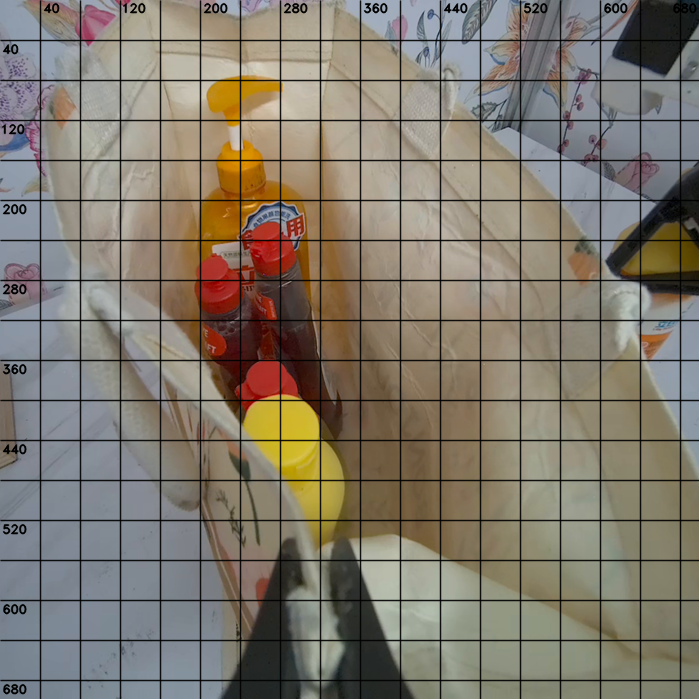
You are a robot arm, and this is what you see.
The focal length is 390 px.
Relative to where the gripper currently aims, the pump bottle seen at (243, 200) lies 5.5 cm to the left and 4.4 cm up.
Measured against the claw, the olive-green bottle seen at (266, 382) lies left.
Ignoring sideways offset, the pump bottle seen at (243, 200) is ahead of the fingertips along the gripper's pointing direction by 24.0 cm.
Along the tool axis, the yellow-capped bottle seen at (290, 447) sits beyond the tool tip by 4.3 cm.
